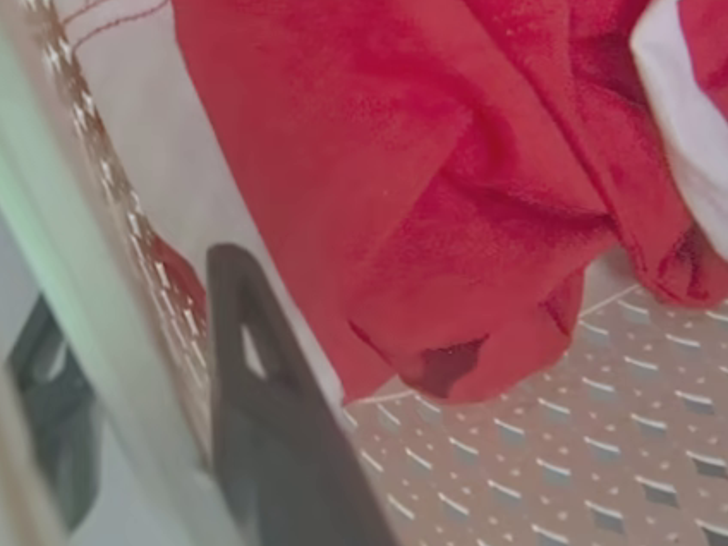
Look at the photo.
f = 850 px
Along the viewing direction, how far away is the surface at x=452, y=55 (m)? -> Around 0.206 meters.
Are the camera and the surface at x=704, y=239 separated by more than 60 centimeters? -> No.
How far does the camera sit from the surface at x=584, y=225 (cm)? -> Estimated at 23.5 centimeters.
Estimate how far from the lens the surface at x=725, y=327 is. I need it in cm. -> That's 24.7 centimeters.
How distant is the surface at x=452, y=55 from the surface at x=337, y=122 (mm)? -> Roughly 31 millimeters in a straight line.
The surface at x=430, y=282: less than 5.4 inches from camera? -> No.
